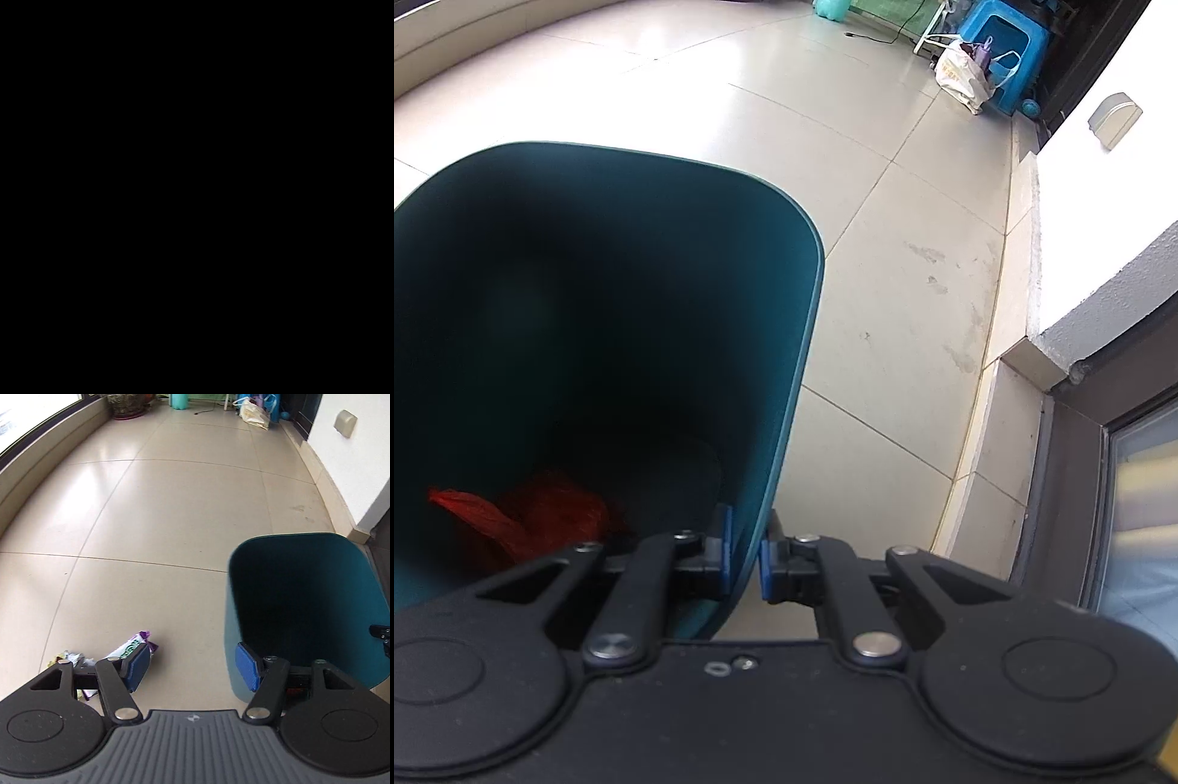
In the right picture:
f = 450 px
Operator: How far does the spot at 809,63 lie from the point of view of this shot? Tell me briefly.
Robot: Seen from the camera, the spot at 809,63 lies at a depth of 36.1 in.
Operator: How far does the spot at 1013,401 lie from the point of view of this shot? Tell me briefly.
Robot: Seen from the camera, the spot at 1013,401 lies at a depth of 19.7 in.
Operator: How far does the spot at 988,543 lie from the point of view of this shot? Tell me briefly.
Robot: Seen from the camera, the spot at 988,543 lies at a depth of 16.1 in.
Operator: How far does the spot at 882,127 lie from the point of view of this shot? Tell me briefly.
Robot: Seen from the camera, the spot at 882,127 lies at a depth of 32.3 in.
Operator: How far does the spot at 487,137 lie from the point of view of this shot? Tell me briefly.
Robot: Seen from the camera, the spot at 487,137 lies at a depth of 20.6 in.
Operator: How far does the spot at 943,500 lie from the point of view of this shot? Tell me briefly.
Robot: Seen from the camera, the spot at 943,500 lies at a depth of 17.8 in.
